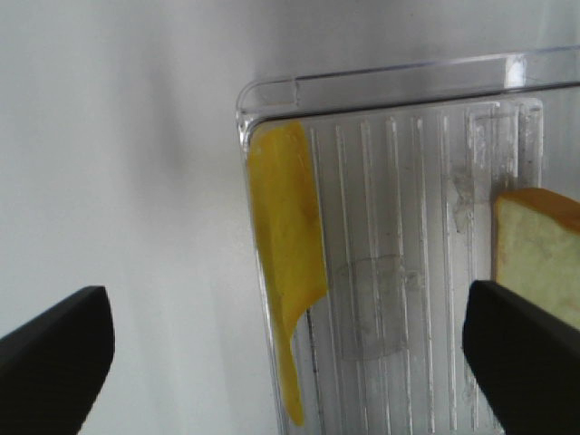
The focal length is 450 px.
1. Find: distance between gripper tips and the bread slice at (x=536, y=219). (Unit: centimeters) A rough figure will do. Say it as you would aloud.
Eleven centimetres
